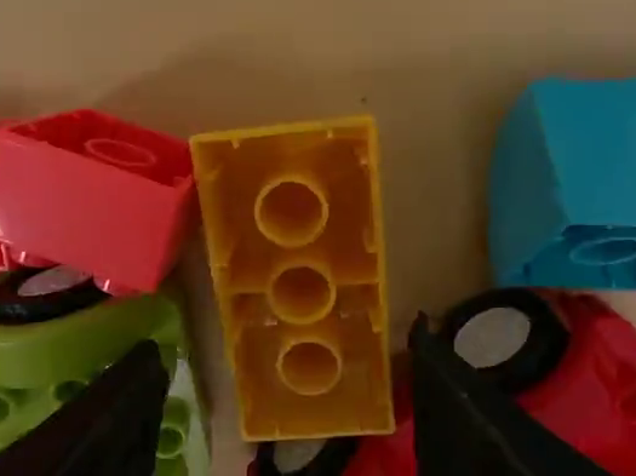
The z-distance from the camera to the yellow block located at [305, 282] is 9 cm.
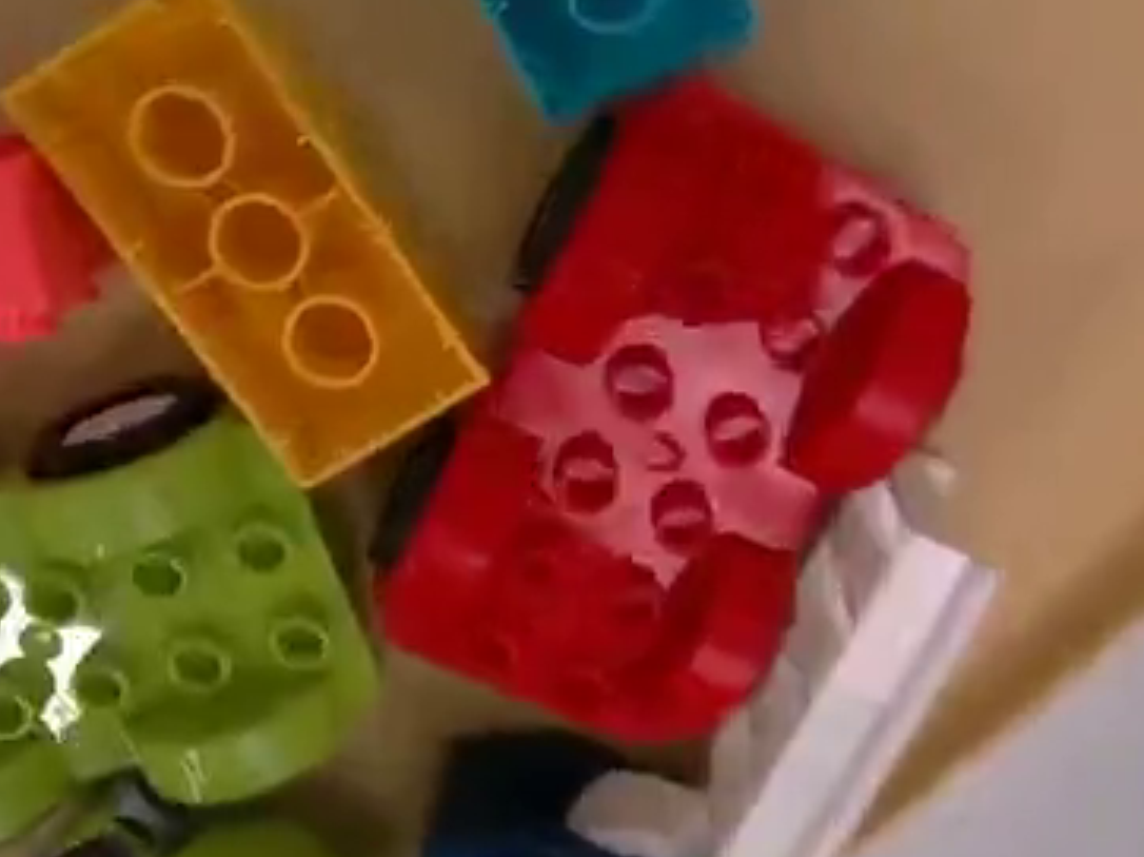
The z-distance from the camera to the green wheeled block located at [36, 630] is 19 cm.
